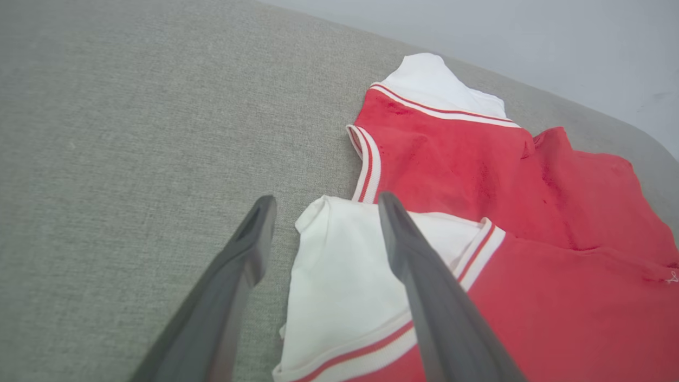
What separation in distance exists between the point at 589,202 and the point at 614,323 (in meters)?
0.114

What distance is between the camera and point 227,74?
22.3 cm

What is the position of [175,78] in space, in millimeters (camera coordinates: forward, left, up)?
(207, 131, 90)

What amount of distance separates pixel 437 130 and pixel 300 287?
0.183 metres

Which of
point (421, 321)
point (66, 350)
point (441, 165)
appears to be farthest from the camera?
point (441, 165)

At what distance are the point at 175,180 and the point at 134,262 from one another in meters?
0.052

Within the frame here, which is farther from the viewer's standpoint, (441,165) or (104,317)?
(441,165)

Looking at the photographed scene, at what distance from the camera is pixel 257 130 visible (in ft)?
0.657

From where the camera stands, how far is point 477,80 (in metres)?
0.346

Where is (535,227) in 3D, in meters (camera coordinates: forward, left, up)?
(0.226, -0.169, -0.032)

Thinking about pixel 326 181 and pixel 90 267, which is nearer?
pixel 90 267

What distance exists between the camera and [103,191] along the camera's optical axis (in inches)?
5.98

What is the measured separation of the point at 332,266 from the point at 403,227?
7.8 centimetres

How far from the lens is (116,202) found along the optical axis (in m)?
0.151

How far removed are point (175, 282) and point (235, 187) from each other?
2.51 inches

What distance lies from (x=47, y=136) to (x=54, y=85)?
49 mm

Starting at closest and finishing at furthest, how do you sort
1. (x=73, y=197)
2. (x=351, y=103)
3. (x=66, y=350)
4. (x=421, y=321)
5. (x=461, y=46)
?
(x=421, y=321) → (x=66, y=350) → (x=73, y=197) → (x=351, y=103) → (x=461, y=46)

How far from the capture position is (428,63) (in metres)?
0.292

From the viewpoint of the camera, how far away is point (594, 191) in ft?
0.897

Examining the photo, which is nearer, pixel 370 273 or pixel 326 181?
pixel 370 273

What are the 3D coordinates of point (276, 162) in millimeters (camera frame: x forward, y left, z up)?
(191, 45, 21)

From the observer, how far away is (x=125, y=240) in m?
0.143

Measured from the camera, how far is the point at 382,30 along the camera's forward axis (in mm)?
492
